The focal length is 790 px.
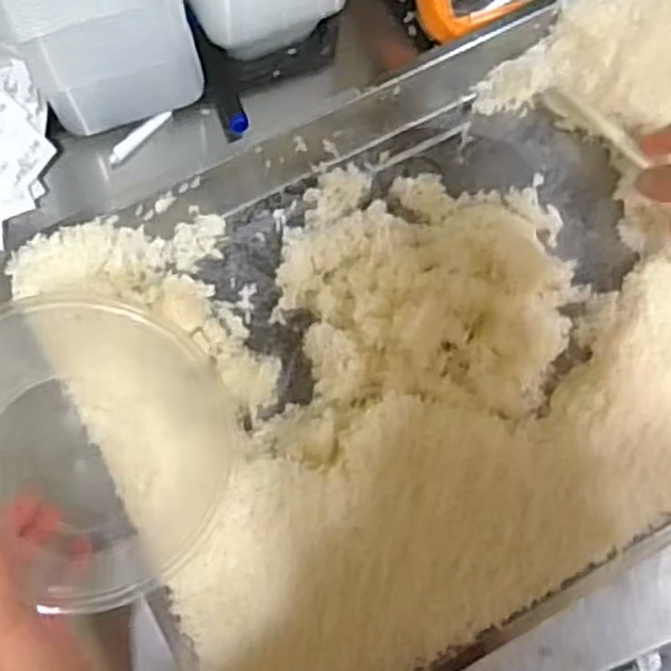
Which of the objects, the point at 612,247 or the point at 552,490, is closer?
the point at 552,490

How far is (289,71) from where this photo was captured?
675mm

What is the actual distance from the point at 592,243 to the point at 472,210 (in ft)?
0.337

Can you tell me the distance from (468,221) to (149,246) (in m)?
0.243

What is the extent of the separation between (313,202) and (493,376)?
19.6cm

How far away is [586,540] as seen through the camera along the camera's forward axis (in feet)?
1.647

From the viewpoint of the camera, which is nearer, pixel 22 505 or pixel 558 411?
pixel 22 505

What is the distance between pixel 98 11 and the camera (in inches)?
20.50

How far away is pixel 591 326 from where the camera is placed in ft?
1.937

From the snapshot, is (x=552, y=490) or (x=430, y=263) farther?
(x=430, y=263)

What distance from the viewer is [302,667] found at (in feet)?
1.555

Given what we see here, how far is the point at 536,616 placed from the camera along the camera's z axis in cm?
49.3

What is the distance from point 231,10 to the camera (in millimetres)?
595

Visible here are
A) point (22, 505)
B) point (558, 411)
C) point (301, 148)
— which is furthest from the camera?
point (301, 148)

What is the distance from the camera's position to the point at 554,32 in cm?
64.9

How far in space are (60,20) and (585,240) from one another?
41.3 cm

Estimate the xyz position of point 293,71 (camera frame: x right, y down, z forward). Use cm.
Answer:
(-3.6, -22.0, 67.7)

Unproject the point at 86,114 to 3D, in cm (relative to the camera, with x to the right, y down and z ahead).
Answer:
(-19.5, -17.1, 62.5)

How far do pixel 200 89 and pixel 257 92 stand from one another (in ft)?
0.179

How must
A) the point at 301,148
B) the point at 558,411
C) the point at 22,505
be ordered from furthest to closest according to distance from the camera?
the point at 301,148 → the point at 558,411 → the point at 22,505

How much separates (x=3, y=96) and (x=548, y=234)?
1.384 ft

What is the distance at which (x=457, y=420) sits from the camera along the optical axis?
52.4 cm

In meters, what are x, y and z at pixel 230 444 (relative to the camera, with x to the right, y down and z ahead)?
(-0.071, 0.074, 0.524)
